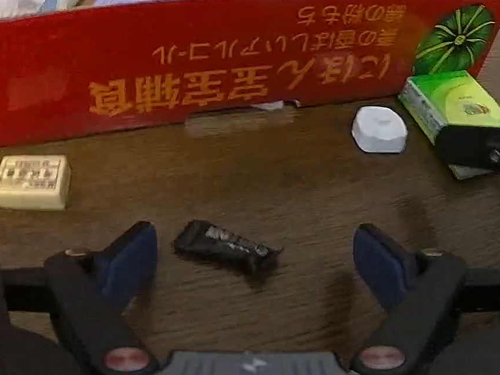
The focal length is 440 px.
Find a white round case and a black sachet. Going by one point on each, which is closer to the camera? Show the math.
White round case: pixel (380, 128), depth ~ 21.4 cm
Black sachet: pixel (228, 247), depth ~ 16.2 cm
Comparison: 16.2 < 21.4
Closer: black sachet
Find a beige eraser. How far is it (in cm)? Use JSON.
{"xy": [32, 183], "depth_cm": 16.1}
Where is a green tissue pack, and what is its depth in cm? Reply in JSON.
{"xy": [453, 101], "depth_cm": 22.0}
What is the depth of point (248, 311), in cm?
14.7
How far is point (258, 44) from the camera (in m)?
0.190
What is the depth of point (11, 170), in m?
0.164
